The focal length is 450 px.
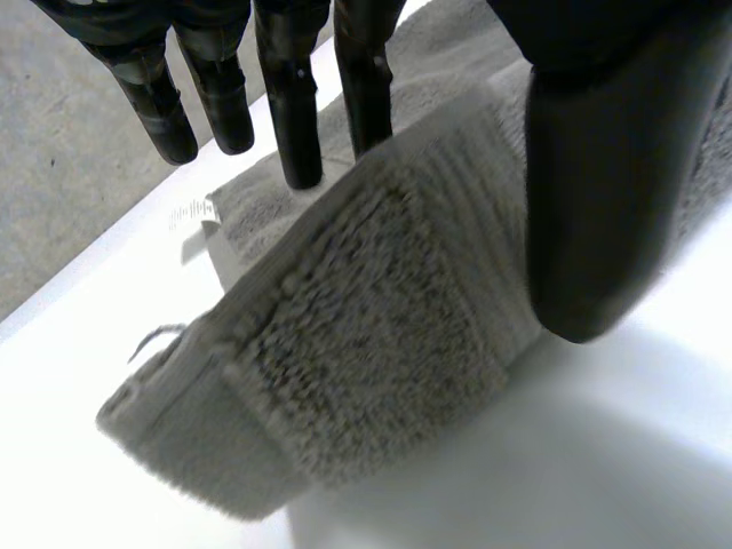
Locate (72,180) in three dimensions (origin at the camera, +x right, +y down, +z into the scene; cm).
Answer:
(-37.9, -12.7, 57.3)

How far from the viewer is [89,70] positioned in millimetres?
554

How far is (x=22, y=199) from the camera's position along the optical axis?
0.549 m

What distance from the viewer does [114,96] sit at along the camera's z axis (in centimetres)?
57.6

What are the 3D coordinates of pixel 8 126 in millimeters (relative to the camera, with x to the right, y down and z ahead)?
(-422, -179, 524)

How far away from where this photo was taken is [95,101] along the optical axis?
22.25 inches

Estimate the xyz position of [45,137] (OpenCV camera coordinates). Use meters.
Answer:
(-0.395, -0.173, 0.546)

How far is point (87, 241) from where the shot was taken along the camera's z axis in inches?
23.57

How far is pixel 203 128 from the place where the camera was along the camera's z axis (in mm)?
646

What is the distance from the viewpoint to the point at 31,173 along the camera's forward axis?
1.796 feet

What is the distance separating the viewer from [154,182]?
2.056 ft

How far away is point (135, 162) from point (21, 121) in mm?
128

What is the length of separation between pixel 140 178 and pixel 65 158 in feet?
0.288

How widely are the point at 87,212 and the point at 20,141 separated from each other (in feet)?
0.348

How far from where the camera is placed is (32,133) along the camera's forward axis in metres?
0.538
